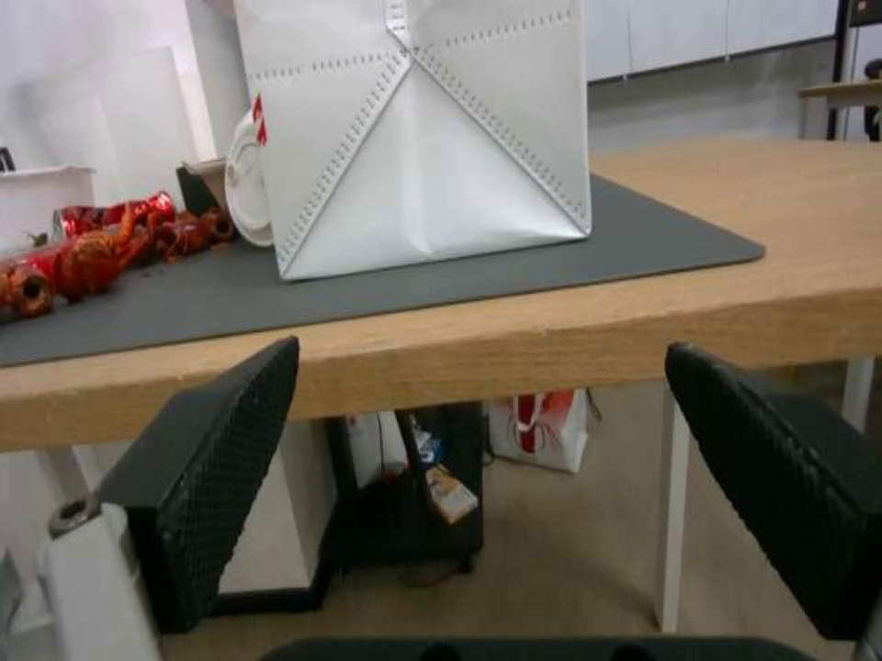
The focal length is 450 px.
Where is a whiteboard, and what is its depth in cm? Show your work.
Location: (675, 33)
Endpoints: (630, 36), (726, 36)
Size in the image = 726 − 630 = 96 px
Real size ≈ 48.0 cm
Distance = focal length × real size / size in the image = 450 × 48.0 / 96 = 225.0 cm
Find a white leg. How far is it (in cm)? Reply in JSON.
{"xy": [675, 434], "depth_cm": 78.6}
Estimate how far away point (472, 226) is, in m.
0.268
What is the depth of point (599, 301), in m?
0.174
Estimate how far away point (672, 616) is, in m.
0.909
